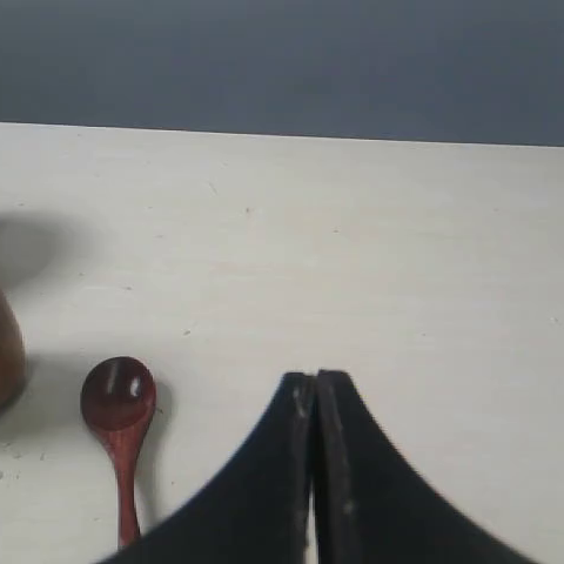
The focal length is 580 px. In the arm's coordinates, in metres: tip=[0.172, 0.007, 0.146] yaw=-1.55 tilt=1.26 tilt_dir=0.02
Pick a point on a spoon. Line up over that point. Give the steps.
Spoon: at (119, 394)
Spot straight below the gripper: below the image
Gap right in the image ≈ -0.109 m
Gap up in the image ≈ 0.138 m
Image right, in the arm's axes = (cos(yaw), sin(yaw)) = (cos(-1.55), sin(-1.55)) = (0.021, -1.000)
Image up, in the arm's axes = (-sin(yaw), cos(yaw)) = (1.000, 0.021)
Move = gap right · image right + gap up · image up = -0.109 · (0.021, -1.000) + 0.138 · (1.000, 0.021) = (0.136, 0.112) m
New position = tip + move = (0.172, 0.007) + (0.136, 0.112) = (0.308, 0.119) m
Distance to move = √(0.136² + 0.112²) = 0.176 m
Already lined up (within 0.02 m)? 0.176 ≥ 0.02, so no
